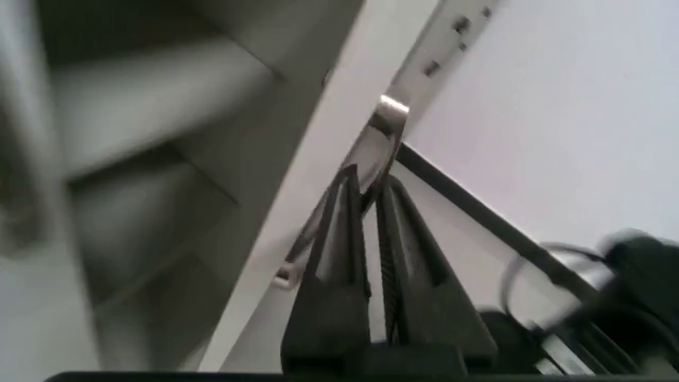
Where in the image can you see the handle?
(389, 111)

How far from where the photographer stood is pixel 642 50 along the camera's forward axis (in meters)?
0.62
